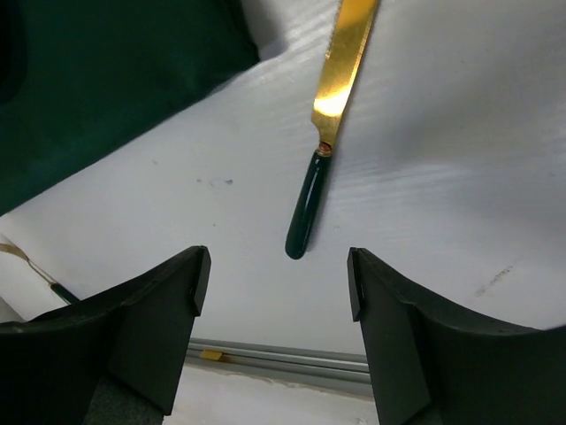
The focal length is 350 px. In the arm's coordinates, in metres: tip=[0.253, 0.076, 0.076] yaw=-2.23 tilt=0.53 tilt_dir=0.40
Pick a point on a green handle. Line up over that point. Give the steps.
Green handle: pixel (315, 179)
Going straight down, the gripper lands at: (332, 186)
Offset right in the image ~ -0.007 m
Offset up in the image ~ 0.007 m
Image right, in the arm's axes = (cos(yaw), sin(yaw)) = (cos(-2.23), sin(-2.23)) = (-0.612, -0.790)
Image up, in the arm's axes = (-sin(yaw), cos(yaw)) = (0.790, -0.612)
Move = offset right * image right + offset up * image up = -0.007 * (-0.612, -0.790) + 0.007 * (0.790, -0.612) = (0.010, 0.001) m
New position = tip + move = (0.253, 0.076) + (0.010, 0.001) = (0.263, 0.077) m
Length of the move = sqrt(0.010**2 + 0.001**2) = 0.010 m
Lined up already (within 0.02 m)? 0.010 < 0.02, so yes
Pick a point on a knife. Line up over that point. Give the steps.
Knife: pixel (356, 13)
Going straight down, the gripper lands at: (332, 186)
Offset right in the image ~ 0.007 m
Offset up in the image ~ 0.086 m
Image right, in the arm's axes = (cos(yaw), sin(yaw)) = (cos(-2.23), sin(-2.23)) = (-0.612, -0.790)
Image up, in the arm's axes = (-sin(yaw), cos(yaw)) = (0.790, -0.612)
Move = offset right * image right + offset up * image up = 0.007 * (-0.612, -0.790) + 0.086 * (0.790, -0.612) = (0.064, -0.058) m
New position = tip + move = (0.253, 0.076) + (0.064, -0.058) = (0.317, 0.018) m
Length of the move = sqrt(0.064**2 + (-0.058)**2) = 0.086 m
Lined up already (within 0.02 m)? 0.086 >= 0.02, so no
